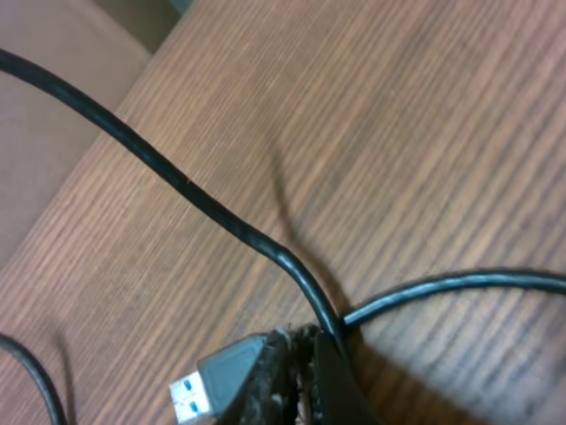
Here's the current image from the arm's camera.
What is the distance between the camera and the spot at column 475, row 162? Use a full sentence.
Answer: The spot at column 475, row 162 appears at a camera distance of 9.7 centimeters.
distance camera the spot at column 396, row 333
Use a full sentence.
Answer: From the lens, the spot at column 396, row 333 is about 9.1 centimeters away.
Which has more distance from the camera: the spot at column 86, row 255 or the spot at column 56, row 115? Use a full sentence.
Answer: Comparing the spot at column 56, row 115 with the spot at column 86, row 255, the object at greater depth is the spot at column 56, row 115.
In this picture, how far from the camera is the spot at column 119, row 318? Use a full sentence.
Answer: The spot at column 119, row 318 has a depth from the camera of 14.8 centimeters.
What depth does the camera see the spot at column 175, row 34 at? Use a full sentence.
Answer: From the lens, the spot at column 175, row 34 is about 21.9 centimeters away.
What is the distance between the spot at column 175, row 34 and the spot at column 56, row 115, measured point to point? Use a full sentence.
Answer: As the crow flies, the spot at column 175, row 34 to the spot at column 56, row 115 is 8.2 centimeters.
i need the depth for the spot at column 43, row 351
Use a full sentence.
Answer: In camera coordinates, the spot at column 43, row 351 has a depth of 16.6 centimeters.
